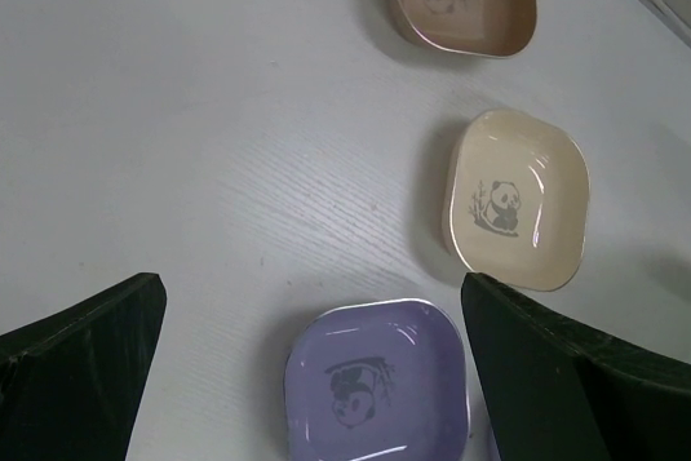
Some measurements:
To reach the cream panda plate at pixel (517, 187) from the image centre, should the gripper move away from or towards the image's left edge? Away from
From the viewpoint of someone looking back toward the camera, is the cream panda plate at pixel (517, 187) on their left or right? Left
